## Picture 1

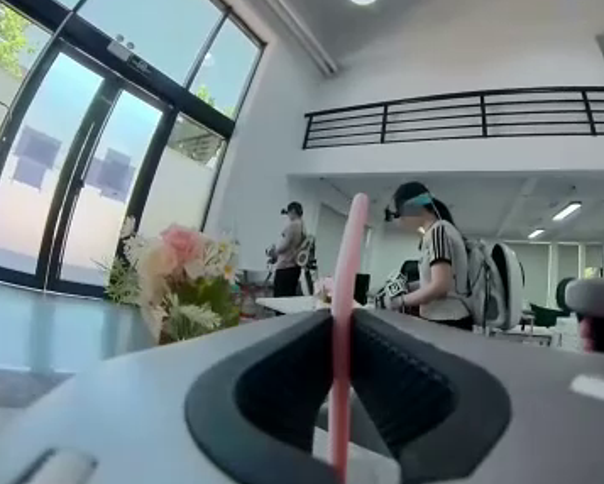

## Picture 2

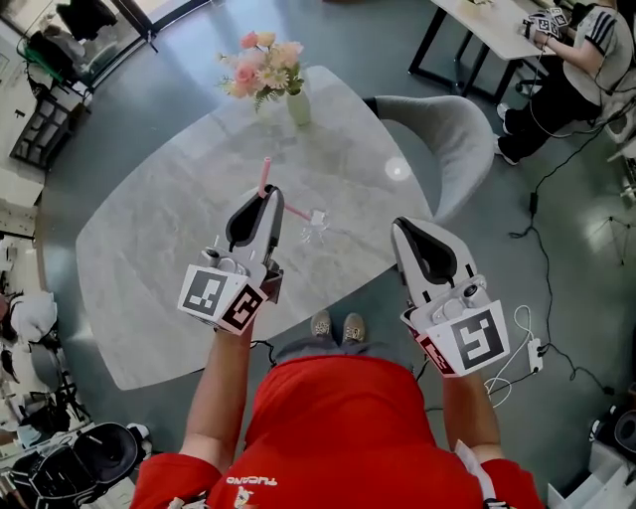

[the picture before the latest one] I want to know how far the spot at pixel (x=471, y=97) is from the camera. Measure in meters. 2.82
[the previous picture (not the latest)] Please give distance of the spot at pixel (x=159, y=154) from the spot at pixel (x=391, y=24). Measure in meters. 4.86
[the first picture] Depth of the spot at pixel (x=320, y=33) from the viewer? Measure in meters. 4.25
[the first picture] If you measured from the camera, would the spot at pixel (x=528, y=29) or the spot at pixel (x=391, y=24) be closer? spot at pixel (x=528, y=29)
